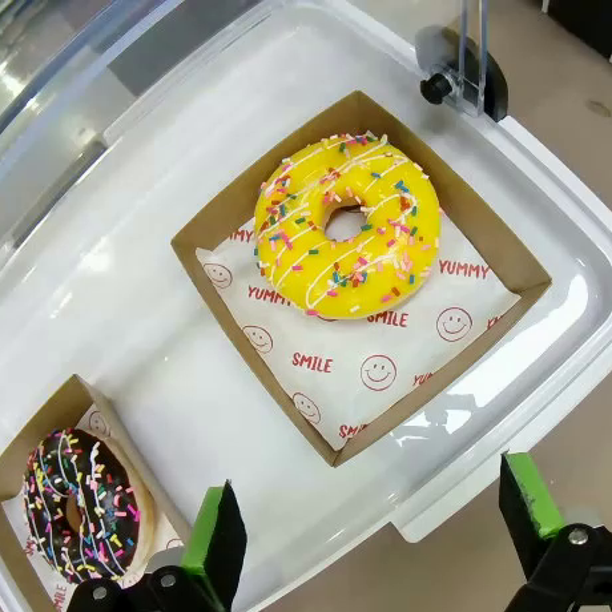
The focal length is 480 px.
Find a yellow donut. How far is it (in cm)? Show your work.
Position in the image: (353, 278)
Opposite edges: (256, 231), (439, 222)
Size in the image = sqrt((439 - 256)^2 + (231 - 222)^2) = 183 px
Actual size: about 8.7 cm
Depth = focal length * actual size / size in the image = 480 * 8.7 / 183 = 22.8 cm
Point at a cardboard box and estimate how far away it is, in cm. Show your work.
Position in the image: (355, 113)
Opposite edges: (261, 157), (450, 384)
Size in the image = sqrt((450 - 261)^2 + (384 - 157)^2) = 295 px
Actual size: about 14.9 cm
Depth = focal length * actual size / size in the image = 480 * 14.9 / 295 = 24.2 cm
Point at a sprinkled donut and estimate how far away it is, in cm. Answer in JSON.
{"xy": [77, 486], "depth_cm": 22.1}
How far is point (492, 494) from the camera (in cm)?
22.6
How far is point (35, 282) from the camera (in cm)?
29.0
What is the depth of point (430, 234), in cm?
21.7
